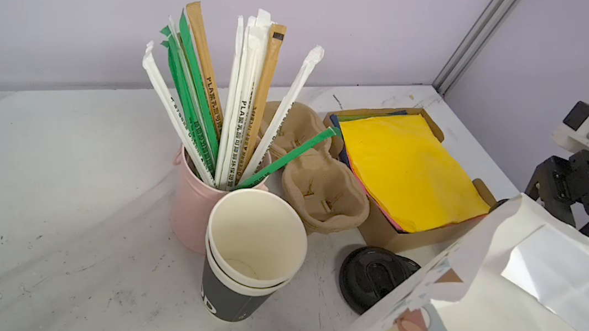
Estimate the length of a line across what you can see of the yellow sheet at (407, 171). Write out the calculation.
Physical span ~ 19.0 cm
Edges: (366, 118), (449, 223)
Apparent span = sqrt((449 - 366)**2 + (223 - 118)**2) = 134 px
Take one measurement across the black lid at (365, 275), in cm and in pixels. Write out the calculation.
Physical span ~ 8.3 cm
Edges: (342, 294), (394, 254)
Apparent span = sqrt((394 - 342)**2 + (294 - 254)**2) = 66 px
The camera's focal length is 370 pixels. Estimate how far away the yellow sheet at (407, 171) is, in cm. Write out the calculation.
Distance from the camera = focal length * physical span / apparent span = 370 * 19.0 / 134 = 52.5 cm
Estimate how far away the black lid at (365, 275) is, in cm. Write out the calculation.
Distance from the camera = focal length * physical span / apparent span = 370 * 8.3 / 66 = 46.5 cm
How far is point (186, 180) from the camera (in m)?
0.371
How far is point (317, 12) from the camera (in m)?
0.614
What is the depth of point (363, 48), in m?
0.712
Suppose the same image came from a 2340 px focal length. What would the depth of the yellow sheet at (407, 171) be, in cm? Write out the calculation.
Distance from the camera = focal length * physical span / apparent span = 2340 * 19.0 / 134 = 331.8 cm
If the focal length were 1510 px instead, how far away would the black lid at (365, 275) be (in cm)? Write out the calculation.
Distance from the camera = focal length * physical span / apparent span = 1510 * 8.3 / 66 = 189.9 cm
